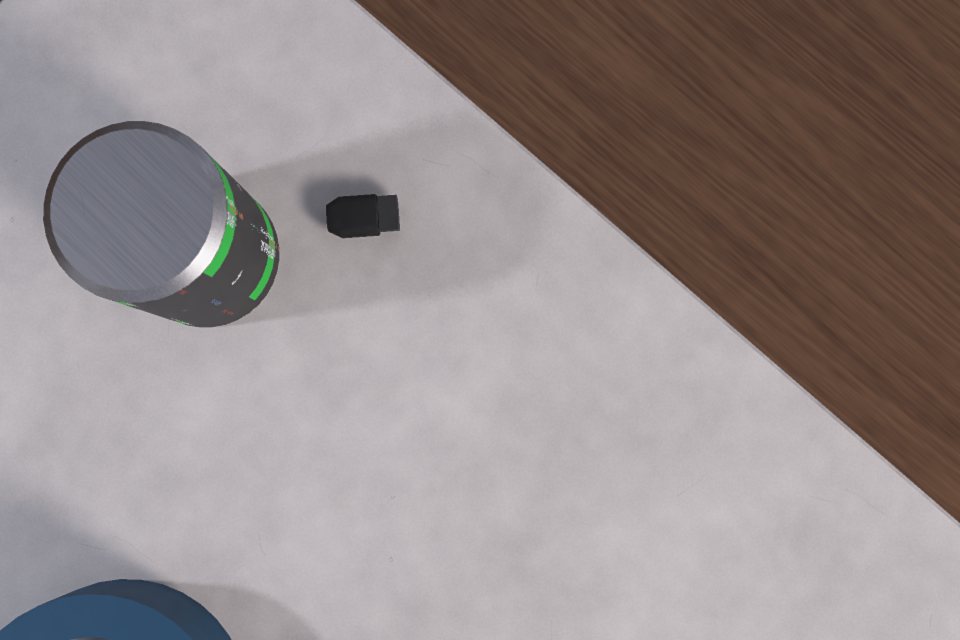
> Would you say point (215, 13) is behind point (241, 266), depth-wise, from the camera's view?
yes
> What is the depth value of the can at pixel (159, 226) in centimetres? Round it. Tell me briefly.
Close to 43 cm.
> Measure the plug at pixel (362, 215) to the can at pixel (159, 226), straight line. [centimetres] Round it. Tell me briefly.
Straight line: 13 cm.
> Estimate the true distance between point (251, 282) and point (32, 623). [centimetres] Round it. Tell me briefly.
About 16 cm, straight-line.
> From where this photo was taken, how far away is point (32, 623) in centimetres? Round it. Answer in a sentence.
I'd estimate 49 cm.
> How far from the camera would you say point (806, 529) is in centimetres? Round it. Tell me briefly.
About 54 cm from the camera.
